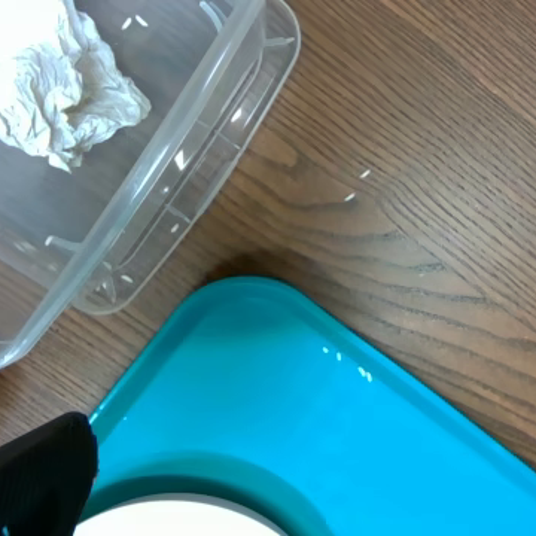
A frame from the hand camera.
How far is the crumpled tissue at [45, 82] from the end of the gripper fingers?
8.0 in.

